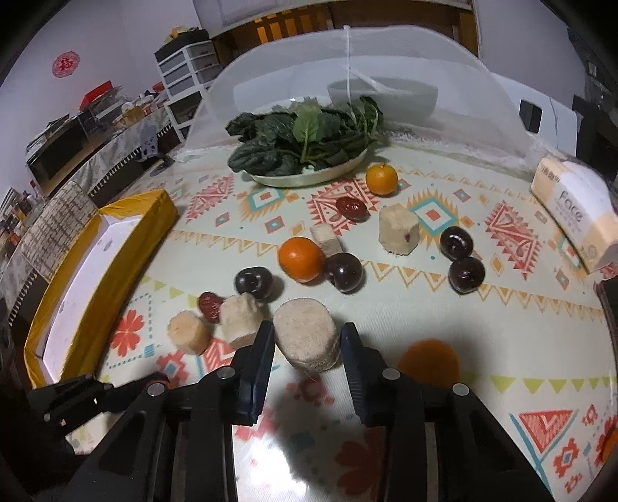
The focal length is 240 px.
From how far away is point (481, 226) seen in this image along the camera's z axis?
179 mm

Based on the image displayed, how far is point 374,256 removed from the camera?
18.4 centimetres

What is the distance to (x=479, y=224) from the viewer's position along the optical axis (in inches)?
7.15

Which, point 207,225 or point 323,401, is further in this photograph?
point 207,225

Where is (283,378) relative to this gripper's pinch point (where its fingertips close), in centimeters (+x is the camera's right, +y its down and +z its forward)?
(-1.5, 3.5, 1.1)

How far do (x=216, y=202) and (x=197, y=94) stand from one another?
51.31 inches

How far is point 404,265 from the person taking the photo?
0.17 metres

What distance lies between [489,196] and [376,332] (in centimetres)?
21.0

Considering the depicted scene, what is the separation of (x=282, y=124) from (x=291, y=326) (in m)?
0.24

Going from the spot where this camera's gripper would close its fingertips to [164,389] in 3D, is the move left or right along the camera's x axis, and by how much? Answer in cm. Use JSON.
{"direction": "left", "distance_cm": 5.0}

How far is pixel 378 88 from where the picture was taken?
13.20 inches

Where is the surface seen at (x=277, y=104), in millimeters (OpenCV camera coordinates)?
(-62, -357, 434)

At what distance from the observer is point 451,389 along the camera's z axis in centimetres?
6.5

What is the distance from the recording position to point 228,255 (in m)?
0.22

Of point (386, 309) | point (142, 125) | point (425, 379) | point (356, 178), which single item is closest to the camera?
point (425, 379)

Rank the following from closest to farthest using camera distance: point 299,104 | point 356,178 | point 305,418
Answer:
point 305,418, point 356,178, point 299,104

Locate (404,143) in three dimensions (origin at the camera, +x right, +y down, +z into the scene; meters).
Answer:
(0.141, -0.175, 0.284)

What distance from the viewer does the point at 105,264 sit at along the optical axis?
26.7 centimetres

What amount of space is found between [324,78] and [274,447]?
556 mm

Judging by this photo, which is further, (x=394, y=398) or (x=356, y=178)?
(x=356, y=178)

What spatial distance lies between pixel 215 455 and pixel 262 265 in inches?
6.62

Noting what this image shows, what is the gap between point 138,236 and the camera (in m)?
0.23

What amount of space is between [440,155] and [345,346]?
30.0 cm

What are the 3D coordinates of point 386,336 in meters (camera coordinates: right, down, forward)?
(0.052, 0.046, 0.143)

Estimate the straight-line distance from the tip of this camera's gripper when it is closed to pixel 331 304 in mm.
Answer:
42

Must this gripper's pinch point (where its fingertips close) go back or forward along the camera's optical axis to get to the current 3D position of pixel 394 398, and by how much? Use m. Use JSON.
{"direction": "back", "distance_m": 0.063}

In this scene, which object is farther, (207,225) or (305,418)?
(207,225)
